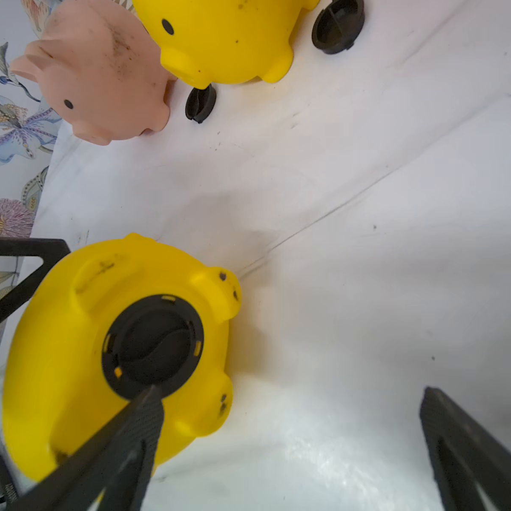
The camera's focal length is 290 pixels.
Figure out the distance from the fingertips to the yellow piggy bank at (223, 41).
0.173 meters
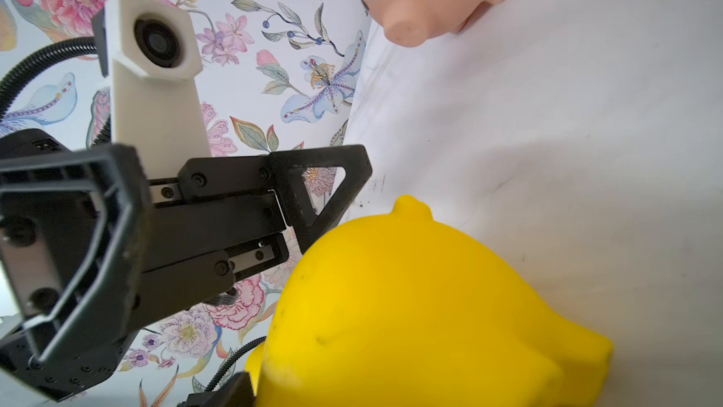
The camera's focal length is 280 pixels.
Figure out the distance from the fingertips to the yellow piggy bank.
0.036 meters
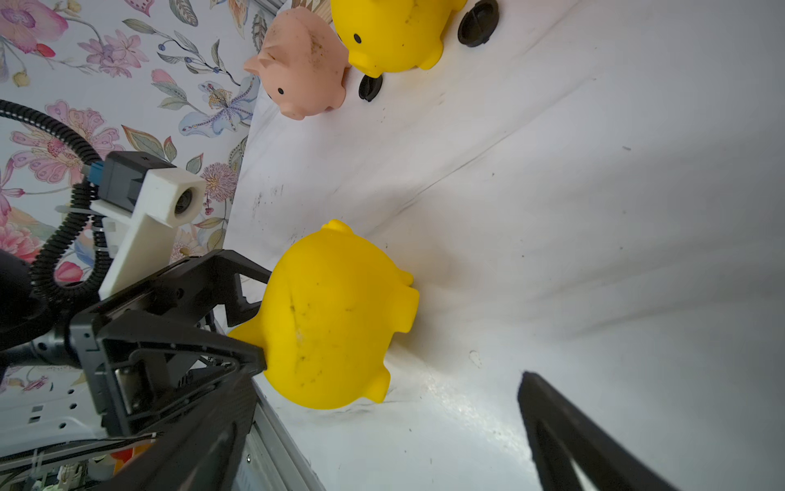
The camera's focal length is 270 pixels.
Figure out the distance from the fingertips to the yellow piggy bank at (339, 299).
0.066 meters
